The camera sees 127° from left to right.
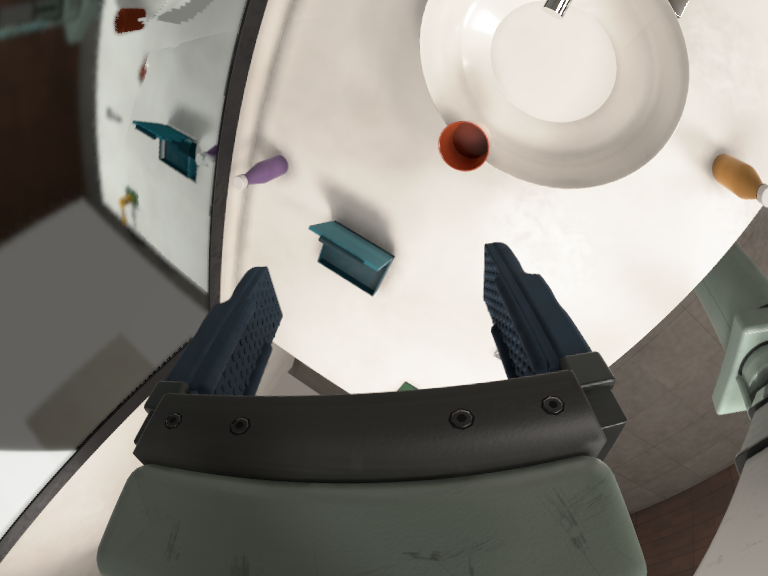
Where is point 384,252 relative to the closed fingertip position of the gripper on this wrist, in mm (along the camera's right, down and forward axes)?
(4, -83, 680)

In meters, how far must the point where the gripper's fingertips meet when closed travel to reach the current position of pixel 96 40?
0.533

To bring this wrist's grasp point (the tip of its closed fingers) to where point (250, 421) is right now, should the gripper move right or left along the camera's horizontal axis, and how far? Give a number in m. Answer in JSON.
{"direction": "left", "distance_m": 0.024}

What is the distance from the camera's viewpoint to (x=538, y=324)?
9.3 cm

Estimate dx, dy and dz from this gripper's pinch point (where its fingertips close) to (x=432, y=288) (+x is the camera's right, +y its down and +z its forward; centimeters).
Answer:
(12.4, 0.4, 70.9)

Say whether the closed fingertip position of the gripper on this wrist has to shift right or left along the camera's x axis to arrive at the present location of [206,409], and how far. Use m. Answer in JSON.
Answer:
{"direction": "left", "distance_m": 0.036}

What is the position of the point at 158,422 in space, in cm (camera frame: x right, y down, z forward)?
(-5.1, 3.0, 6.3)

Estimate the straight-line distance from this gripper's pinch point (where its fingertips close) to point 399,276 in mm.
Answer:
732

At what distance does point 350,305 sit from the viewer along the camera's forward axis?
1.011 meters

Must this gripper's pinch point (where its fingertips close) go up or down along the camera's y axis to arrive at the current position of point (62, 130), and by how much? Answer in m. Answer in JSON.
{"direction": "up", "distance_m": 0.225}

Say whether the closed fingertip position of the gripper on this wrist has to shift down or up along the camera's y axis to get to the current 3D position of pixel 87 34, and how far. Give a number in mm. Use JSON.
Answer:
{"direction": "up", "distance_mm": 338}

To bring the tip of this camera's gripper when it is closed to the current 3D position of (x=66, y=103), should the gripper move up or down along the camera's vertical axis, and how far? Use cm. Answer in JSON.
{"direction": "up", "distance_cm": 25.6}

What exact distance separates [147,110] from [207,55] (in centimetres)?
15.2

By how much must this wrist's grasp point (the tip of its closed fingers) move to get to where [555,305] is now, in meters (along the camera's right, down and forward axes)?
(0.056, 0.008, -0.055)

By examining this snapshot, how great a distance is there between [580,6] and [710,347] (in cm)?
198.1

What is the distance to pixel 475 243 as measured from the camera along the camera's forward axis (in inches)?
29.53

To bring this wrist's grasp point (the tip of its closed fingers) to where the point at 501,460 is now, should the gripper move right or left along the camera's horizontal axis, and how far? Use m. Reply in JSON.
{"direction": "right", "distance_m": 0.022}

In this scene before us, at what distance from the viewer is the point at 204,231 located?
81.5 centimetres

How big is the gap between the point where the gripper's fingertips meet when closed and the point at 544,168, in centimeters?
51.7

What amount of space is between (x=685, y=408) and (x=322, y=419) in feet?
8.676
